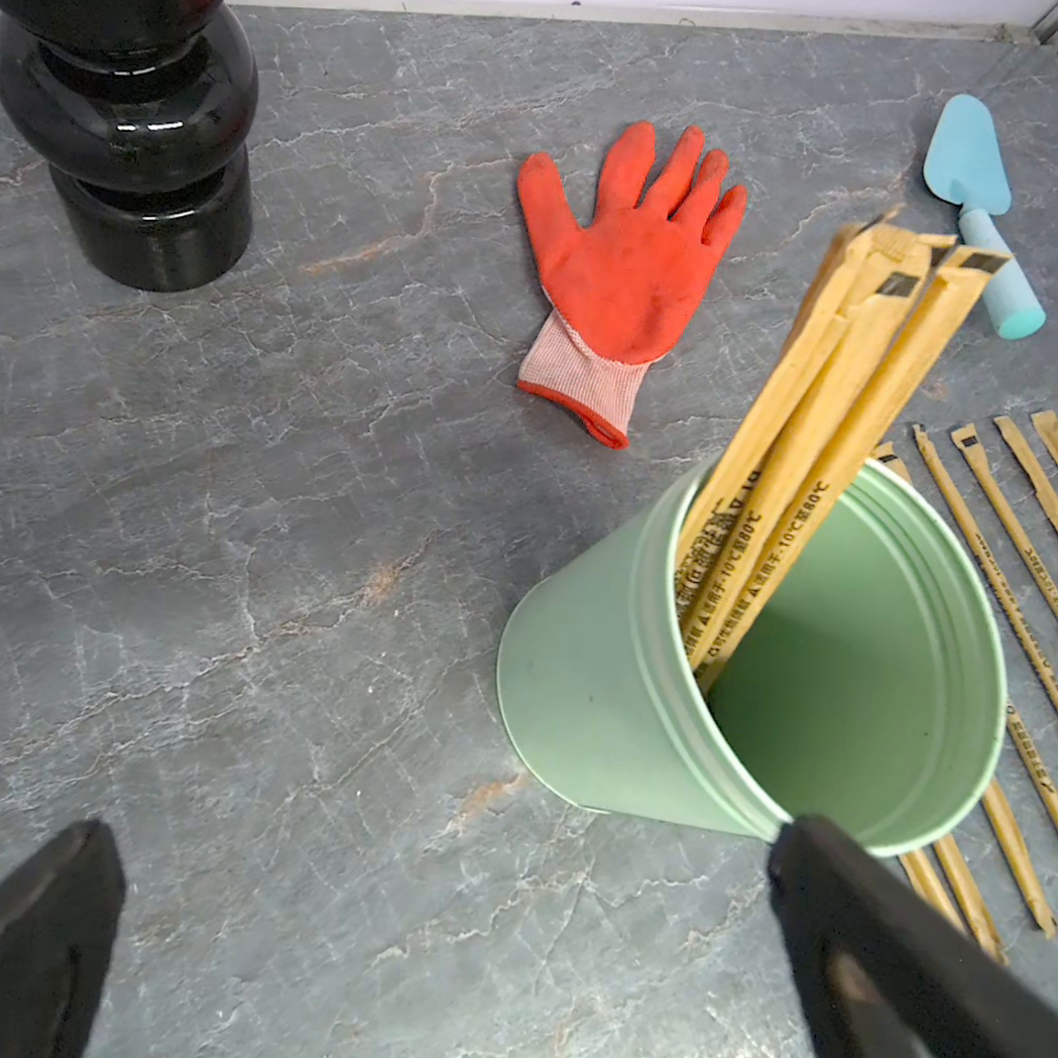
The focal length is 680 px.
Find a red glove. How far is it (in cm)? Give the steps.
Location: (629, 269)
Edges: (526, 222), (695, 308)
Size in pixels = √((695 − 526)² + (308 − 222)²) = 190 px
True size ≈ 11.1 cm
Distance = focal length × true size / size in pixels = 680 × 11.1 / 190 = 39.7 cm
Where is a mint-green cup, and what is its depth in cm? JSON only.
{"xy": [844, 723], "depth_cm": 23.5}
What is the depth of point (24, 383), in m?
0.322
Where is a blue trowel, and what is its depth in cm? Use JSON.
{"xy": [965, 177], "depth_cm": 50.1}
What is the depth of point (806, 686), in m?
0.256
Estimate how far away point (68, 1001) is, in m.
0.084
